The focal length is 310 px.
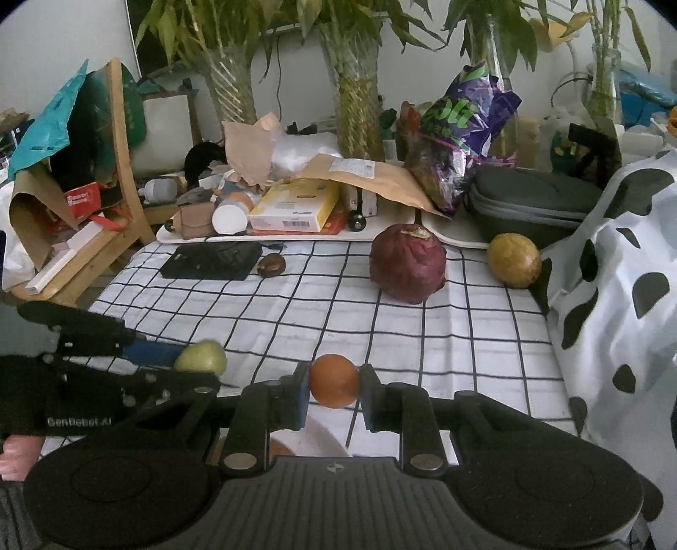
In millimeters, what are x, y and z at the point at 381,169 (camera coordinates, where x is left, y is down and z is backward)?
(-65, -172, -412)

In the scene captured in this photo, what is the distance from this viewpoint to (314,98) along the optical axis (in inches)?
35.15

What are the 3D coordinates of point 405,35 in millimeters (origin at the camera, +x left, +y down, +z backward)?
(-100, -363, -326)

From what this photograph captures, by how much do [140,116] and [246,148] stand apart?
0.622 m

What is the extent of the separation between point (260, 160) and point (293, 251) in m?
0.182

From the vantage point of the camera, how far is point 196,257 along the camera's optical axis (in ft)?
1.358

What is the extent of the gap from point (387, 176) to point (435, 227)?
0.093 m

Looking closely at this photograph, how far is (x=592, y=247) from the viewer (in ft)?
0.748

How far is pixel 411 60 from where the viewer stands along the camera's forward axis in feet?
2.433

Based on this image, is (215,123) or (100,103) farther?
(215,123)

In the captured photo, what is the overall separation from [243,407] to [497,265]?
0.303 m

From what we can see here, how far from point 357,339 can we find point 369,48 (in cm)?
40.9

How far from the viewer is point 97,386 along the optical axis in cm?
11.8

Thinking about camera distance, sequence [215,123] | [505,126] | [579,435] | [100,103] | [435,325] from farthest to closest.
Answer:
[215,123]
[100,103]
[505,126]
[435,325]
[579,435]

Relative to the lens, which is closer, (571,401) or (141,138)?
(571,401)

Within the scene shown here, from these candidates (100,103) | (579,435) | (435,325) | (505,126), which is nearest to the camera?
(579,435)

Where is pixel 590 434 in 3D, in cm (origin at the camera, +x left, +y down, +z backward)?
(-20.1, 11.0, -17.0)

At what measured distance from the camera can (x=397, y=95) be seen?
0.798 metres

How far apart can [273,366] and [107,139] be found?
2.942ft

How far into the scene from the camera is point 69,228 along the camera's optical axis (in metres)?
0.637

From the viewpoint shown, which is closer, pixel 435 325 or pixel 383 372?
pixel 383 372

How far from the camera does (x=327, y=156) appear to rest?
1.515ft

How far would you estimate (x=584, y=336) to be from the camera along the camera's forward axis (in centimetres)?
20.1
